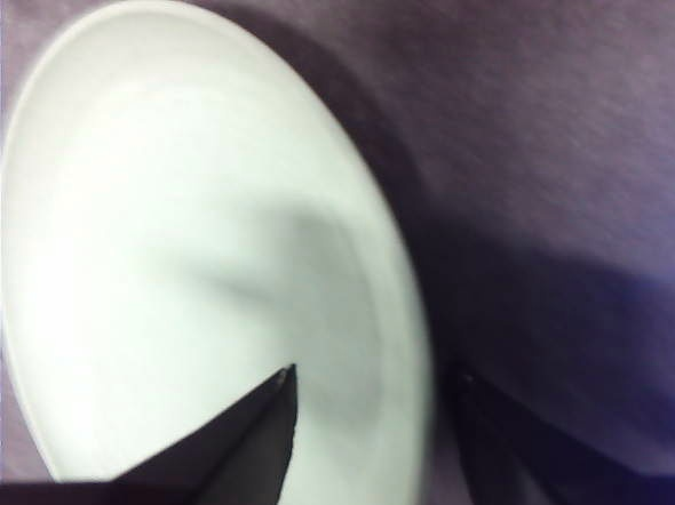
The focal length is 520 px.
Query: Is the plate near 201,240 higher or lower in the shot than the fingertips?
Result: Higher.
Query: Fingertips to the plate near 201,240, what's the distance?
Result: About 0.084m.
